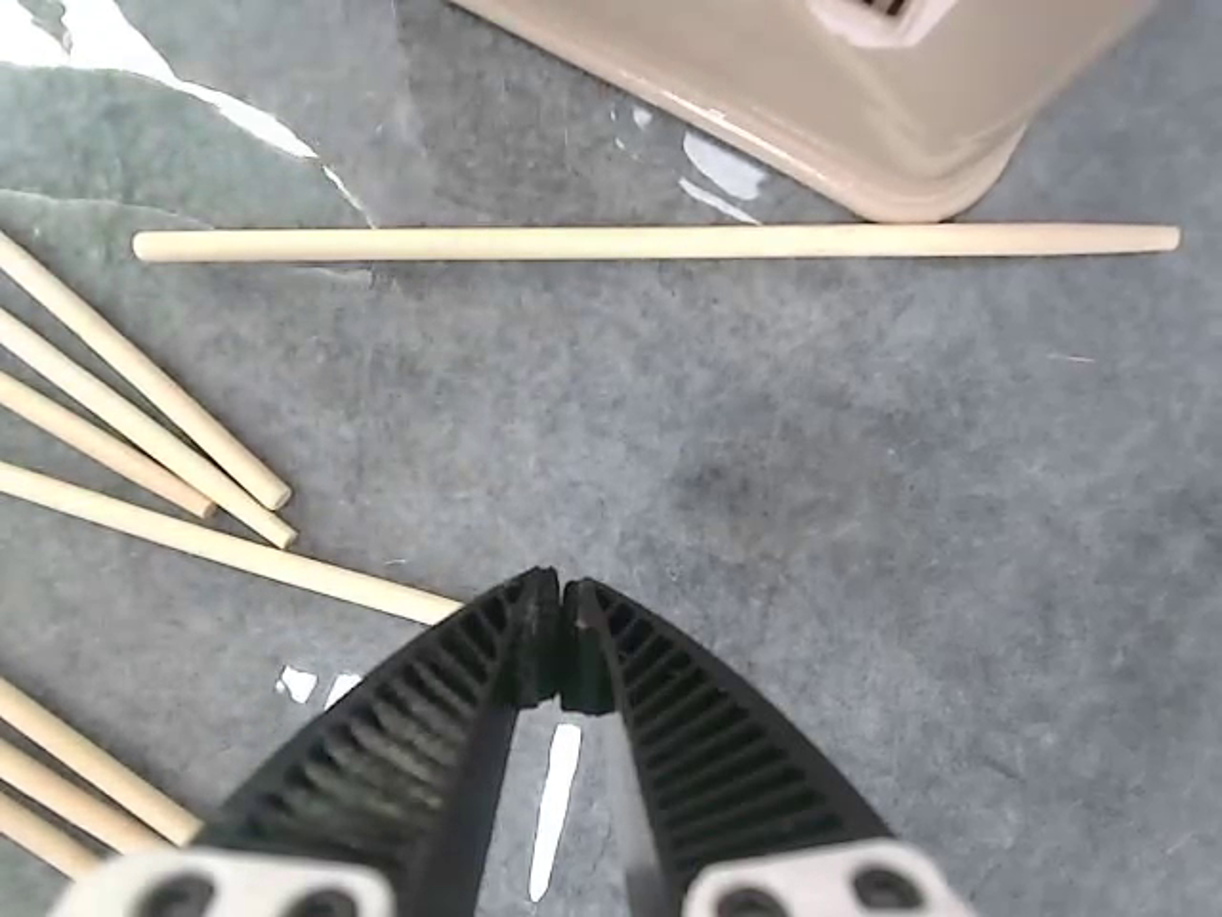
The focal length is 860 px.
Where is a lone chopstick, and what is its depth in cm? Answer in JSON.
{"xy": [650, 241], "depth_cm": 16.5}
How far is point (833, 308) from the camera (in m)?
0.162
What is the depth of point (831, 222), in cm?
16.2
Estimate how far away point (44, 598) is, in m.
0.181
